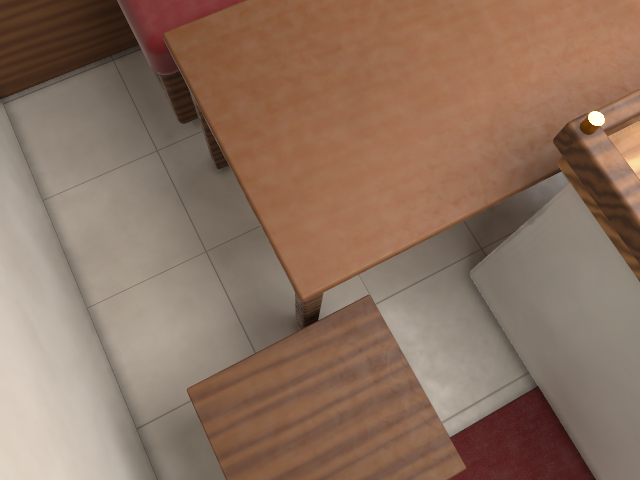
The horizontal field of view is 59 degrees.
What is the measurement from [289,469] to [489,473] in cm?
78.3

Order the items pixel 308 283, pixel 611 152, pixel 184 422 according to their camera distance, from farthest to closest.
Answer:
1. pixel 184 422
2. pixel 308 283
3. pixel 611 152

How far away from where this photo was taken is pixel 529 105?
4.753ft

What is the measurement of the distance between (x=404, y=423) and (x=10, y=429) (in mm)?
886

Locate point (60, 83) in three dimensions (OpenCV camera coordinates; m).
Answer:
(-1.021, -0.616, 2.233)

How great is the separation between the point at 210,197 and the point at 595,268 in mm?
1328

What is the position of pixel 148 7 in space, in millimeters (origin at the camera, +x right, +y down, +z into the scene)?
(-510, -692, 1689)

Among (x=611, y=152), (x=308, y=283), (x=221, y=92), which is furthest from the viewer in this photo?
(x=221, y=92)

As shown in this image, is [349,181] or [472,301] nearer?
[349,181]

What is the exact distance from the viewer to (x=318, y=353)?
1487 mm

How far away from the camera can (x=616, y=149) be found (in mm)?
1103

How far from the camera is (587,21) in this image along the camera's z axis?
5.038 ft

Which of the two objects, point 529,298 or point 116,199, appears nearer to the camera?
point 529,298

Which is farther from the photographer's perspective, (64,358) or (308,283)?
(64,358)

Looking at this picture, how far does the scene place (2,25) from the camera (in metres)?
1.911

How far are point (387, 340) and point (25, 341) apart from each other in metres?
0.882

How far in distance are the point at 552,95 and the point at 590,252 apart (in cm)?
42.5

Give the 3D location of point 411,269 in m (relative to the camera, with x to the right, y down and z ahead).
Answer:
(0.331, 0.107, 2.053)

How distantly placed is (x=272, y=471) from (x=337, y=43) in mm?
1098

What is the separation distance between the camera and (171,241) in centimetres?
205.2

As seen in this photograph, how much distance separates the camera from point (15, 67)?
6.874 feet

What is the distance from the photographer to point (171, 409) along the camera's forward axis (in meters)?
1.875

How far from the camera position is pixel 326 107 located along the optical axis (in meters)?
1.425
